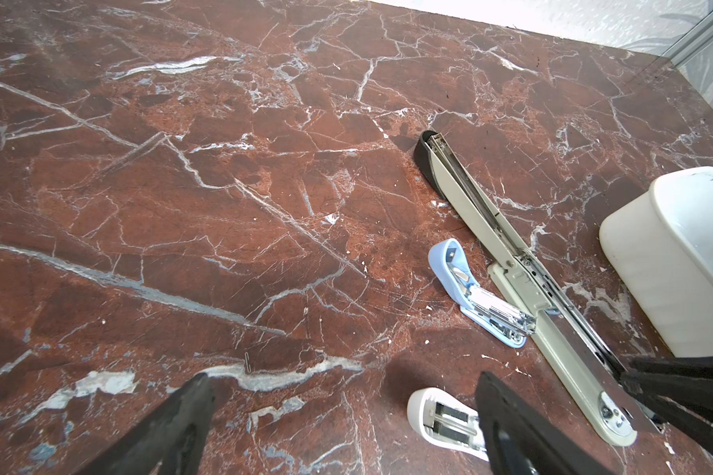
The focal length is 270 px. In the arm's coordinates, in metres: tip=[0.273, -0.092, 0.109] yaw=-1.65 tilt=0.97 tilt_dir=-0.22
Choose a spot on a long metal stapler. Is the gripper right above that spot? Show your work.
Long metal stapler: pixel (586, 365)
Spot straight below the gripper: (311, 390)
Error right in the image ~ 0.213 m
Error up in the image ~ 0.014 m
Image right, in the arm's axes = (cos(yaw), sin(yaw)) = (cos(-1.65), sin(-1.65)) = (-0.079, -0.997)
Image up, in the arm's axes = (-sin(yaw), cos(yaw)) = (0.997, -0.079)
Move = error right * image right + error up * image up = 0.213 * (-0.079, -0.997) + 0.014 * (0.997, -0.079) = (-0.003, -0.213) m
Goal = tip + move = (0.273, -0.092) + (-0.003, -0.213) = (0.270, -0.305) m
Distance to move = sqrt((-0.003)**2 + (-0.213)**2) = 0.213 m
Lined up (within 0.02 m)? 0.213 >= 0.02, so no
